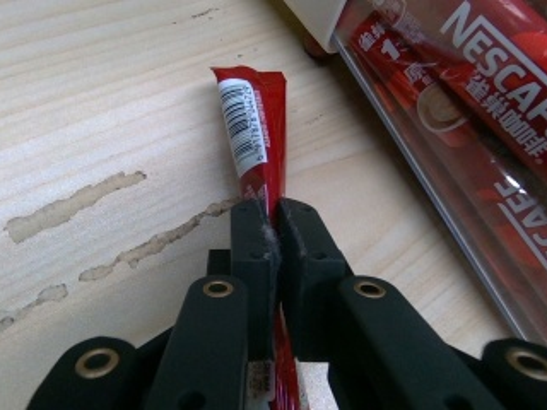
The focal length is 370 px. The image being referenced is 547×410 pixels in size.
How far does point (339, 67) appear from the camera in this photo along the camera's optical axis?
6.16 inches

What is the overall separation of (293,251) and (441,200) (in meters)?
0.064

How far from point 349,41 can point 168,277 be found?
0.095 m

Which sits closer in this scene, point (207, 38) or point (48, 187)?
point (48, 187)

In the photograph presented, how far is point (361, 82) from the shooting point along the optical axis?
12.7 centimetres

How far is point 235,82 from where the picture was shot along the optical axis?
4.30 inches

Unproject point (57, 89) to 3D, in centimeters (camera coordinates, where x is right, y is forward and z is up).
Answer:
(-7.7, 12.5, 4.1)

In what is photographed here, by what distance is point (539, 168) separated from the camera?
93mm

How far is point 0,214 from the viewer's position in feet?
0.348

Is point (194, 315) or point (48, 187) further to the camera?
point (48, 187)

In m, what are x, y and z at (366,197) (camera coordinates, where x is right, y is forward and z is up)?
(0.033, 0.136, 0.003)

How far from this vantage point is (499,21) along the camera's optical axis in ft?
0.287

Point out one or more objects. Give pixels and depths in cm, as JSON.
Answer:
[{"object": "red Nescafe coffee stick", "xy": [252, 127], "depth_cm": 10.1}]

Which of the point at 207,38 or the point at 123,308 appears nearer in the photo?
the point at 123,308

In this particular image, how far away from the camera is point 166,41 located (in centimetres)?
14.3

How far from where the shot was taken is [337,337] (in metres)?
0.073

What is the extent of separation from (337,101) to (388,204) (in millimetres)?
45

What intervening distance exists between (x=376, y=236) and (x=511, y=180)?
4.3 cm
